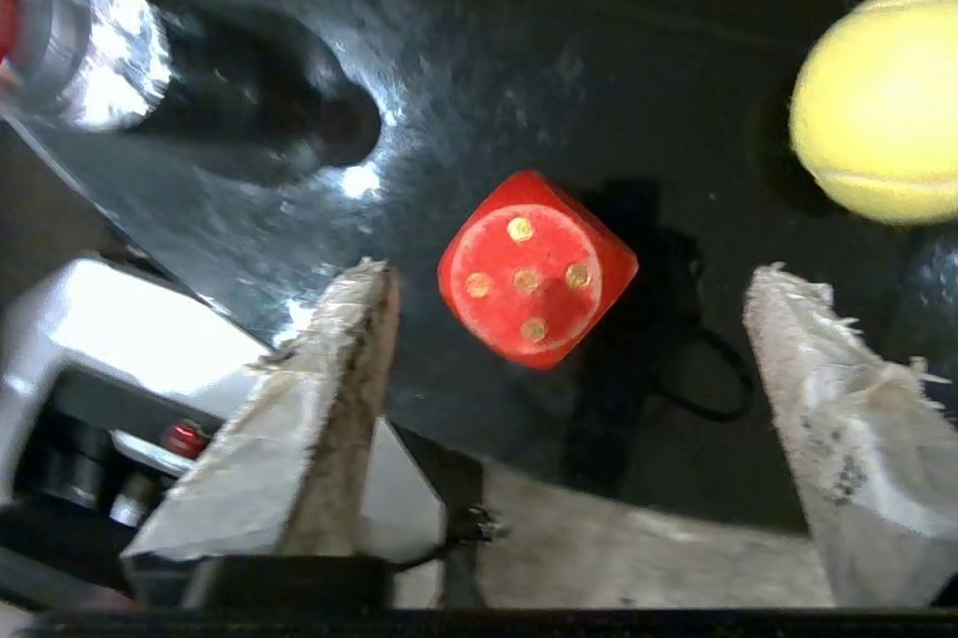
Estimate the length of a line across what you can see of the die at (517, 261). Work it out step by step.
Physical size: about 5.0 cm
Endpoints: (467, 219), (595, 327)
Apparent size = sqrt((595 - 467)^2 + (327 - 219)^2) = 167 px
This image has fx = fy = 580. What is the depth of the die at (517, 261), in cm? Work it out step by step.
Distance = focal length * physical size / apparent size = 580 * 5.0 / 167 = 17.4 cm
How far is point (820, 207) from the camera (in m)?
0.20
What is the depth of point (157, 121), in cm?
24.1
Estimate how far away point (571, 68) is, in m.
0.21
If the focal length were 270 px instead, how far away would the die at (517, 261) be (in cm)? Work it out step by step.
Distance = focal length * physical size / apparent size = 270 * 5.0 / 167 = 8.1 cm
